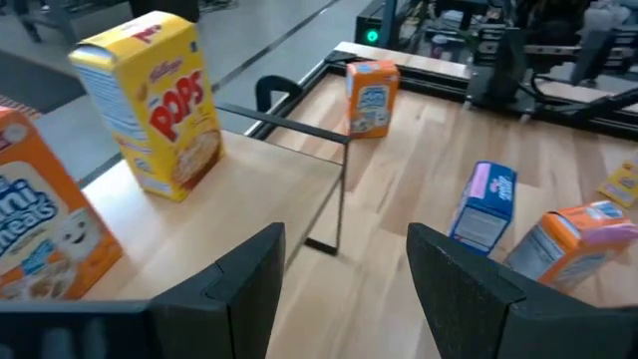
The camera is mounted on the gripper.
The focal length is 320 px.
Q1. The blue cereal box at 483,213 is where the orange box at 581,234 has to end up. Which way does it move, left or right?
A1. Left.

Q2. Would 26 cm of travel straight ahead put the fingertips further forward than the blue cereal box at 483,213? Reply YES or NO.
A2. YES.

Q3. Along the gripper's pointing axis, does a displacement of 7 cm bring the fingertips beyond the plane level with the orange box at 581,234? Reply YES or NO.
A3. NO.

